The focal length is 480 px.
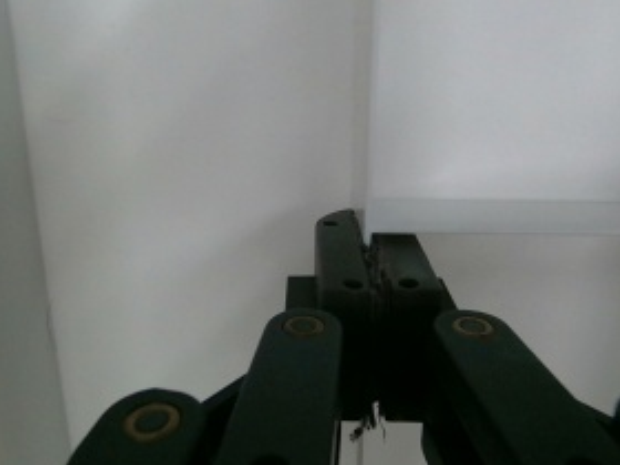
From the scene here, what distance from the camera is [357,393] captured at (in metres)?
0.082

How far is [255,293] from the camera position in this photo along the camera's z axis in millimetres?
160

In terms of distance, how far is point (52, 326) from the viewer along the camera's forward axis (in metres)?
0.165

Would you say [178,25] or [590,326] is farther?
[590,326]

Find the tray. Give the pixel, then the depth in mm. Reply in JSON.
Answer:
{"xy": [182, 129], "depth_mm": 142}

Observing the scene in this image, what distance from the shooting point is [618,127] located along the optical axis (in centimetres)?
13.8

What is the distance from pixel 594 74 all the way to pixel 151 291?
5.89 inches

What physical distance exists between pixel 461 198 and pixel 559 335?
62mm

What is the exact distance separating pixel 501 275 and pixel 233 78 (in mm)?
103

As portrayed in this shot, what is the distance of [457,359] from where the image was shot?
6.5 cm

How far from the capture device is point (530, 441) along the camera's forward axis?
0.050m

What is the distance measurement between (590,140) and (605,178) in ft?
0.044

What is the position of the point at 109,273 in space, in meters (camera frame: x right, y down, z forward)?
(-0.065, 0.013, 0.158)

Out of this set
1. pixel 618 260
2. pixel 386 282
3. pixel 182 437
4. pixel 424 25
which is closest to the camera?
pixel 182 437

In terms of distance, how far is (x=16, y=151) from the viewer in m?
0.138

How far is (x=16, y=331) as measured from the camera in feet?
0.463

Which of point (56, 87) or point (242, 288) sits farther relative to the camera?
point (242, 288)

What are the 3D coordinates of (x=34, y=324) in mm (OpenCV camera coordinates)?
(-88, 29, 154)
